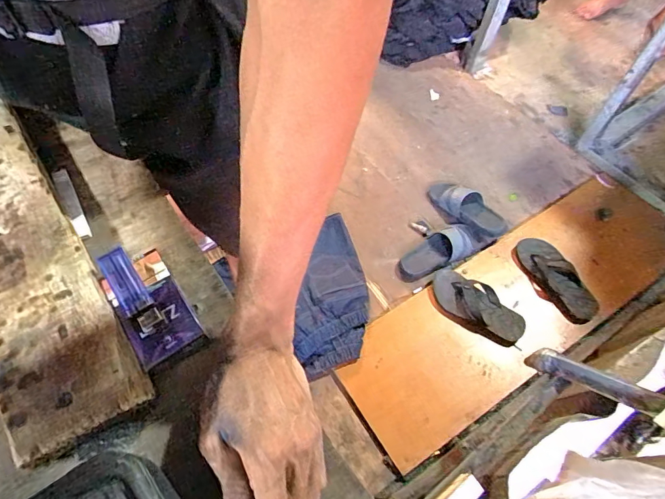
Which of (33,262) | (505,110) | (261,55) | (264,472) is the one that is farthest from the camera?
(505,110)

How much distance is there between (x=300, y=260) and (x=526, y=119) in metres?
1.779

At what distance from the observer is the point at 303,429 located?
297 millimetres

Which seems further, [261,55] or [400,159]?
[400,159]

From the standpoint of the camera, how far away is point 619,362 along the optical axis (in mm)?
857

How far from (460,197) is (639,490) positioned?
3.748ft

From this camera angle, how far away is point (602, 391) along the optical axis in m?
0.783

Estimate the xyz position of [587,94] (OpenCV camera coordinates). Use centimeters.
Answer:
(106.3, -64.7, 179.0)

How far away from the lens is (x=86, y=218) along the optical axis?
42.3 centimetres

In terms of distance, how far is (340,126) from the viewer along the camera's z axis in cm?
24.7

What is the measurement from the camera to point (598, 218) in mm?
1484

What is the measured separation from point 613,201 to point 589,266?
0.264 m

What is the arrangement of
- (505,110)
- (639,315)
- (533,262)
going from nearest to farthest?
(639,315), (533,262), (505,110)

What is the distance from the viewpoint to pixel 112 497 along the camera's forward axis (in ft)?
0.920

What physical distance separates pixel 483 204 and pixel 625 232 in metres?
0.479

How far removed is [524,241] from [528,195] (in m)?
0.292

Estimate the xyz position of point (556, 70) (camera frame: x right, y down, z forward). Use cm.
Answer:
(101.6, -81.1, 194.6)

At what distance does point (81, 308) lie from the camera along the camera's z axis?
35.8cm

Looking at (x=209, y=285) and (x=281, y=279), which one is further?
(x=209, y=285)

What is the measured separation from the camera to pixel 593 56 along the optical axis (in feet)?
6.360

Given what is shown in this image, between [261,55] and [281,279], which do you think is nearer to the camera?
[261,55]

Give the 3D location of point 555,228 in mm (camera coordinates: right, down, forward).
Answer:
(782, -75, 1502)

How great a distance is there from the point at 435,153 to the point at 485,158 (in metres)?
0.186
